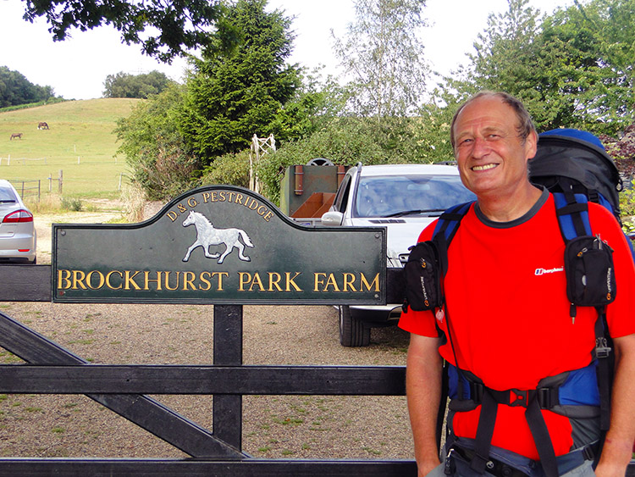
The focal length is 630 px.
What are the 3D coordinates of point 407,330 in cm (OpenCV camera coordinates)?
(31, 31, 214)

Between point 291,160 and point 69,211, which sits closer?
point 291,160

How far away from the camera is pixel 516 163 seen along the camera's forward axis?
1.92m

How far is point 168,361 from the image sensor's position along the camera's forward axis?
632 cm

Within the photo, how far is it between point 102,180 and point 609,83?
1525 inches

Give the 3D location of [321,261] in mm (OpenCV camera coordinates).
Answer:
(15, 92, 2531)

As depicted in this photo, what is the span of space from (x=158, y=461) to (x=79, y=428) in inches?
95.6

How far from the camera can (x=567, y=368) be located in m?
1.79

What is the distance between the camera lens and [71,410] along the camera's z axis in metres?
5.01

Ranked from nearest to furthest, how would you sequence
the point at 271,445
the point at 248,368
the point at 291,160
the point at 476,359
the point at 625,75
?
the point at 476,359 < the point at 248,368 < the point at 271,445 < the point at 291,160 < the point at 625,75

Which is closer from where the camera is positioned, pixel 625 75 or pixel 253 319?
pixel 253 319

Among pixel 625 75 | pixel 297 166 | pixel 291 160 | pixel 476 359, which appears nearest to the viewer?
pixel 476 359

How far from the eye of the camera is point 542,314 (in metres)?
1.78

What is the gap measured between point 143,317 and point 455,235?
745 cm

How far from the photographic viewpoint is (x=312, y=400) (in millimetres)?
5309

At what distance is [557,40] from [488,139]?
2846cm

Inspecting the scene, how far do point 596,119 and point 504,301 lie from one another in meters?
27.3

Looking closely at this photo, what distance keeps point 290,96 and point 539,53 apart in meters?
11.2

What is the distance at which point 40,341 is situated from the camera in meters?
2.47

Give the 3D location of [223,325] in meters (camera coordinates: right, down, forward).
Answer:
(-0.37, 0.34, 2.46)

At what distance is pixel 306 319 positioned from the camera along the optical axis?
28.0 feet

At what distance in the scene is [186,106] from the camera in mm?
29359

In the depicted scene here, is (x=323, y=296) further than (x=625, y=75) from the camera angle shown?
No
